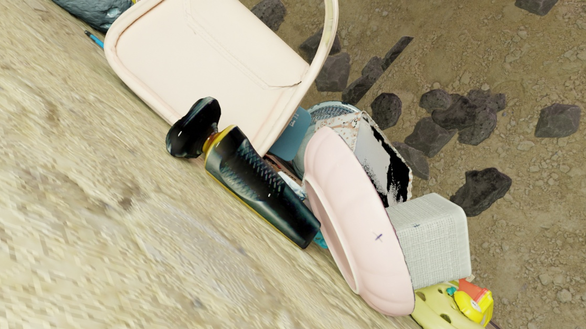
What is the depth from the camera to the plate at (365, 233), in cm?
45.8
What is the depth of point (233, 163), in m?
0.403
